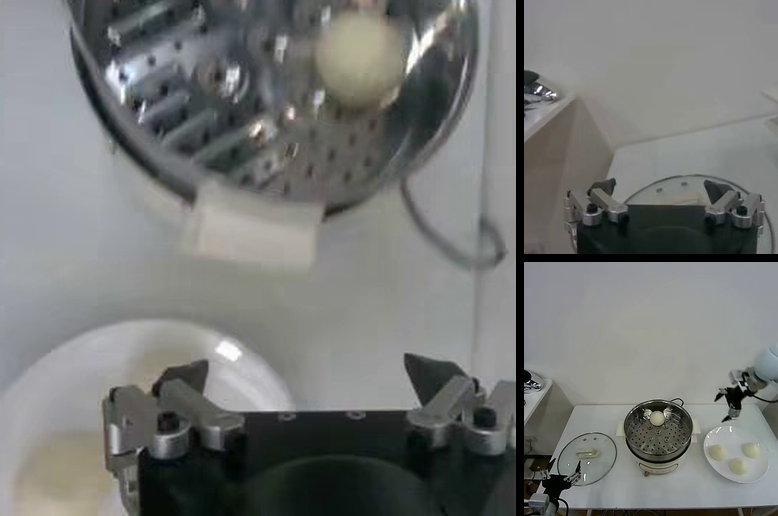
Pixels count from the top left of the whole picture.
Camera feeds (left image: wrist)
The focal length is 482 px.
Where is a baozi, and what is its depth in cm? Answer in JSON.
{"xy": [359, 50], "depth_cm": 36.3}
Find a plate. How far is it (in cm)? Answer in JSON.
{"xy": [97, 366], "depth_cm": 44.4}
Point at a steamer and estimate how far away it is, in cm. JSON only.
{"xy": [168, 66], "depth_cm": 36.1}
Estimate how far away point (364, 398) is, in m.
0.53
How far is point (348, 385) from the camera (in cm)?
52.4
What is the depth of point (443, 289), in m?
0.57
